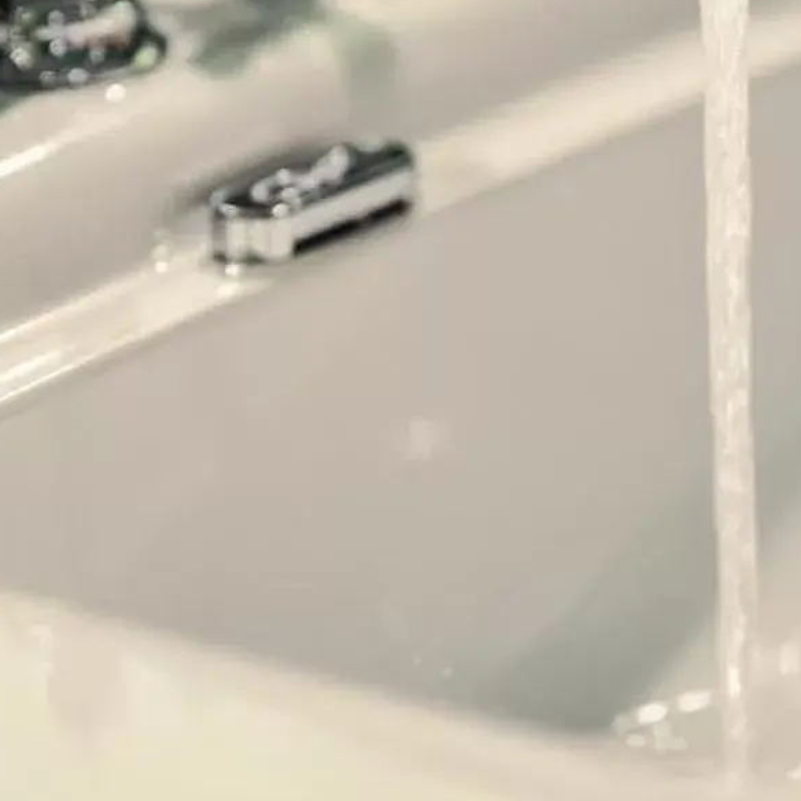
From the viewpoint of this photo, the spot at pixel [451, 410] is 1.83 m away.
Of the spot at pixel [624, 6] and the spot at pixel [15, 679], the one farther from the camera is the spot at pixel [624, 6].
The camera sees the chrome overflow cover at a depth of 1.78 m.
